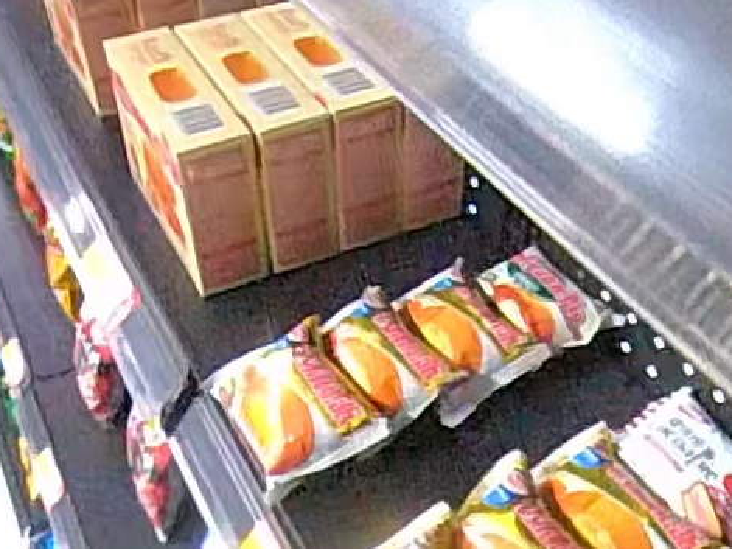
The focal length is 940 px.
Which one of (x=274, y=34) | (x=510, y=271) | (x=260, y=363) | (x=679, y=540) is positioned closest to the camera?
(x=679, y=540)

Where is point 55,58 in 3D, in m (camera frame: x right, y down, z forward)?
(-0.317, -0.220, 0.967)

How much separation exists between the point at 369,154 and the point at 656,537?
31.2cm

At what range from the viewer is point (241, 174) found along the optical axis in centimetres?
60.1

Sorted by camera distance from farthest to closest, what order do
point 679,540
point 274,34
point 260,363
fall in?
point 274,34 > point 260,363 > point 679,540

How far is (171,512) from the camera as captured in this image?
1095 mm

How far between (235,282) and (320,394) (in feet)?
0.53

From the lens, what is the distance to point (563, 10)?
14.28 inches

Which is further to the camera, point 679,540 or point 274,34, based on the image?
point 274,34

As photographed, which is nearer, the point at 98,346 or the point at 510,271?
the point at 510,271

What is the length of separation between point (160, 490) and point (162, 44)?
604 mm

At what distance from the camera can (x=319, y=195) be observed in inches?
24.71

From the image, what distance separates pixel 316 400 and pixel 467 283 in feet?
0.44

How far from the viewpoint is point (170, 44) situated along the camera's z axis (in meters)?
0.67

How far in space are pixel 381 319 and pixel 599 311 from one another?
0.452 ft

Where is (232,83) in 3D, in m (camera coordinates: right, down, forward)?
(-0.089, -0.128, 0.631)

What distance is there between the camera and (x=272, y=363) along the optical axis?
1.763 feet

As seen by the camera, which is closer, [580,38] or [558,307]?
[580,38]

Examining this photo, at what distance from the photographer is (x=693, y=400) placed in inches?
20.71

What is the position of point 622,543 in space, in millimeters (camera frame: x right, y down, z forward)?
(123, 129, 445)

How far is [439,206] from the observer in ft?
2.25

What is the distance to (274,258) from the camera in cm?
65.8
